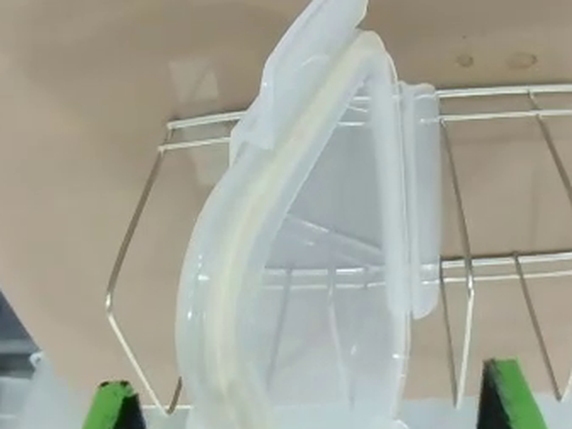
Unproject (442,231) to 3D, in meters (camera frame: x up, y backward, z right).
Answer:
(-0.008, -0.280, 0.072)

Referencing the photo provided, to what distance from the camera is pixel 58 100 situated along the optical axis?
0.262m

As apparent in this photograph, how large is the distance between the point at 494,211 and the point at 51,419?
179.0cm

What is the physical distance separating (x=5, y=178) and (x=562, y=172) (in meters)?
0.267

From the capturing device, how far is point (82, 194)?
0.295 m

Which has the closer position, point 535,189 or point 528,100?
point 528,100

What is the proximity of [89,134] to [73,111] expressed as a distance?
14mm

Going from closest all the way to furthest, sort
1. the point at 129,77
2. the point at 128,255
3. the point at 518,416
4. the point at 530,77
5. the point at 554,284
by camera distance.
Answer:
the point at 518,416 → the point at 530,77 → the point at 129,77 → the point at 554,284 → the point at 128,255

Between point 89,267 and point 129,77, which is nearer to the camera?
point 129,77

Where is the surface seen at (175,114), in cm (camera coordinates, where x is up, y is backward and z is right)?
(4.3, -26.0, -4.8)

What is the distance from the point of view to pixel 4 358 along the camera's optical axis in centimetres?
192.3

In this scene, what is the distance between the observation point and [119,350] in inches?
14.61

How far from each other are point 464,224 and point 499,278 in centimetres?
4.1

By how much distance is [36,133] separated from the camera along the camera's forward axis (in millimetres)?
275

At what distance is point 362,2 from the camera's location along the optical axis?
0.216m

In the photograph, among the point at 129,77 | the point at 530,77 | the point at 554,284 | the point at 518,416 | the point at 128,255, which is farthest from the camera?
the point at 128,255

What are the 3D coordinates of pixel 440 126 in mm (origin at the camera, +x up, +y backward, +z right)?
(37, -246, 63)

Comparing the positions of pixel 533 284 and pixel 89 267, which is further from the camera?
pixel 89 267

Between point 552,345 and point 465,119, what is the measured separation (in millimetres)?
157

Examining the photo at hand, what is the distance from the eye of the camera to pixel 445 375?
347 millimetres

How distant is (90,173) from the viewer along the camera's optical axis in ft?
0.939

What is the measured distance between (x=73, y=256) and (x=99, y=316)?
0.155ft

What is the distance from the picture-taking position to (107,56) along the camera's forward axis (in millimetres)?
247
